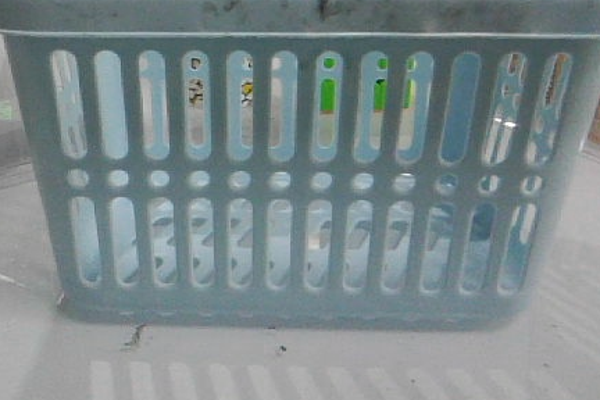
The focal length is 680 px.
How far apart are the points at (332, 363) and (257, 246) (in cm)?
6.9
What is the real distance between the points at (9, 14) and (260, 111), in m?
0.11
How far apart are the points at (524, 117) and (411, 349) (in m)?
0.13
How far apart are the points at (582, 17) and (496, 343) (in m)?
0.17
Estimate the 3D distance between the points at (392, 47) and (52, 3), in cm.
13.8
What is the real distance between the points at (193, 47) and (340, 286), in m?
0.14
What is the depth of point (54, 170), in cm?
32.3
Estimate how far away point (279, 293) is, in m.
0.35
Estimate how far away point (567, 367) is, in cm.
33.4
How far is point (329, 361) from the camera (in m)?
0.34
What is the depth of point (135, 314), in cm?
36.9
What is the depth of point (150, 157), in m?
0.32
